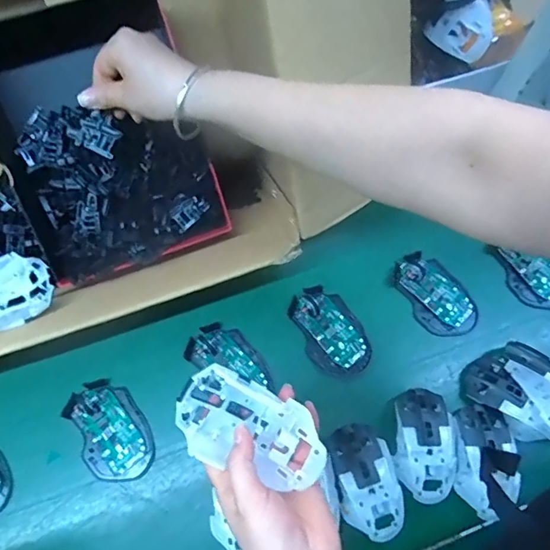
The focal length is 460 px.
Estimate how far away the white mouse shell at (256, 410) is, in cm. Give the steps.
Opposite edges: (177, 398), (324, 467)
Physical size ≈ 12.3 cm
Size in pixels = sqrt((324 - 177)^2 + (467 - 398)^2) = 162 px
Depth = focal length * physical size / size in pixels = 460 * 12.3 / 162 = 34.9 cm
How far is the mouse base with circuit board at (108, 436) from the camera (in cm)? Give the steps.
Opposite edges: (87, 382), (134, 480)
Physical size ≈ 12.2 cm
Size in pixels = sqrt((134 - 87)^2 + (480 - 382)^2) = 109 px
Depth = focal length * physical size / size in pixels = 460 * 12.2 / 109 = 51.5 cm
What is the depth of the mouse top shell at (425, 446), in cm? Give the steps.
Opposite edges: (424, 388), (424, 504)
Physical size ≈ 12.7 cm
Size in pixels = 504 - 388 = 116 px
Depth = focal length * physical size / size in pixels = 460 * 12.7 / 116 = 50.4 cm
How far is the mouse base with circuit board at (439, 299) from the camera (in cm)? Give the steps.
Opposite edges: (403, 256), (465, 334)
Physical size ≈ 12.5 cm
Size in pixels = sqrt((465 - 403)^2 + (334 - 256)^2) = 100 px
Depth = focal length * physical size / size in pixels = 460 * 12.5 / 100 = 57.5 cm
